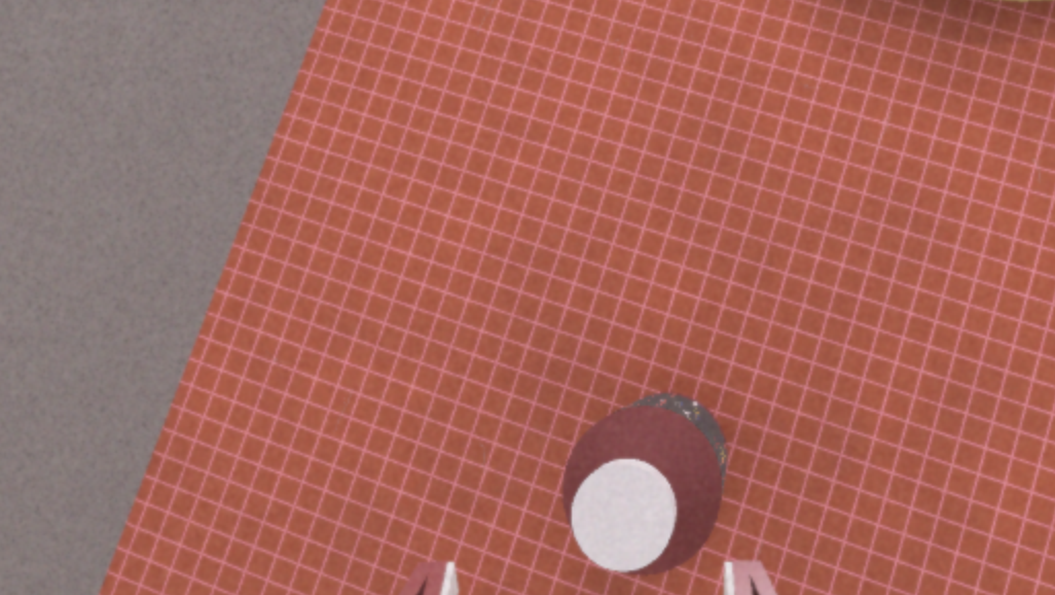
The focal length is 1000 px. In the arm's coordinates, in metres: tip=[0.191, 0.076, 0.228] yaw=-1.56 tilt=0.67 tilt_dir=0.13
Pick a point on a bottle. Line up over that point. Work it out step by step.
Bottle: pixel (636, 495)
Spot straight below the gripper: (685, 434)
Gap right in the image ~ -0.011 m
Gap up in the image ~ -0.014 m
Image right, in the arm's axes = (cos(yaw), sin(yaw)) = (cos(-1.56), sin(-1.56)) = (0.011, -1.000)
Image up, in the arm's axes = (-sin(yaw), cos(yaw)) = (1.000, 0.011)
Move = gap right * image right + gap up * image up = -0.011 * (0.011, -1.000) + (-0.014) * (1.000, 0.011) = (-0.014, 0.011) m
Target = tip + move = (0.191, 0.076) + (-0.014, 0.011) = (0.177, 0.087) m
Length of the move = sqrt((-0.014)**2 + 0.011**2) = 0.018 m
Already lined up (within 0.02 m)? 0.018 < 0.02, so yes
